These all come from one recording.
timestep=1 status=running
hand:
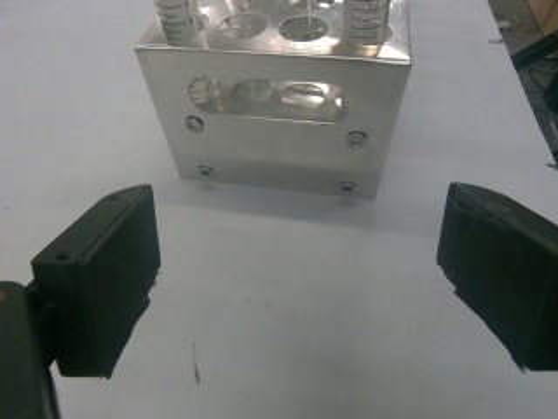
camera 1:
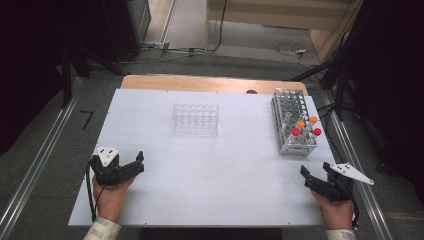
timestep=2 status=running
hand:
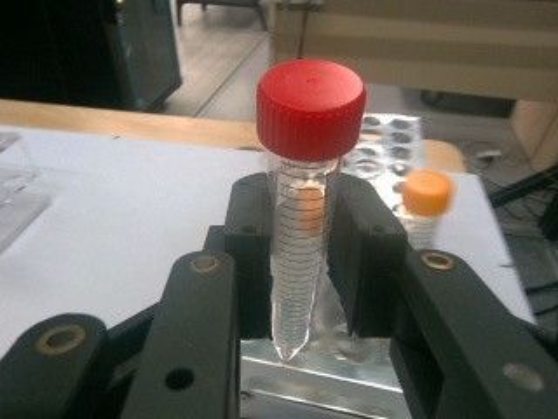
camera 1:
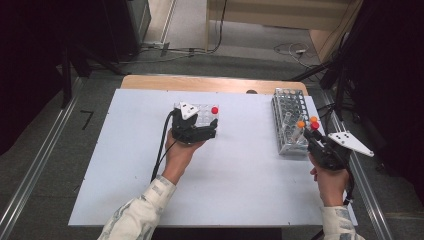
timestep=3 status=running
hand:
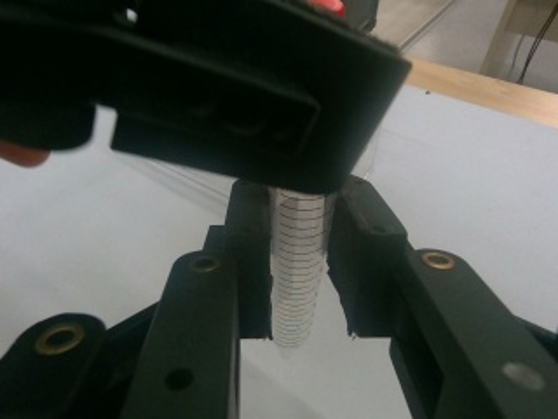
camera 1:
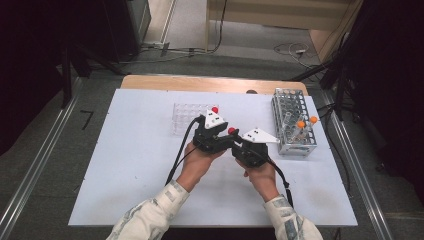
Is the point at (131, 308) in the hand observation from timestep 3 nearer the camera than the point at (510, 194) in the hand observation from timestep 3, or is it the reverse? the point at (131, 308) in the hand observation from timestep 3
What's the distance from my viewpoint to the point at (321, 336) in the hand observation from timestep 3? 19.1 centimeters
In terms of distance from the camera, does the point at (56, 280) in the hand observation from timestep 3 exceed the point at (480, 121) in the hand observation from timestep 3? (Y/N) N
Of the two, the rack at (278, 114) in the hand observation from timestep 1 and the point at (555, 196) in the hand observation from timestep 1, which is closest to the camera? the rack at (278, 114) in the hand observation from timestep 1
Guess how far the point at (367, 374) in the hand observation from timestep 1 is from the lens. 13.8 centimeters
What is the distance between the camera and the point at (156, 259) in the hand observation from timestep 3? 22.3 centimeters
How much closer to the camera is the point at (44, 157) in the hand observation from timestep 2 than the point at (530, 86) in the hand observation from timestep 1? 95.4 centimeters
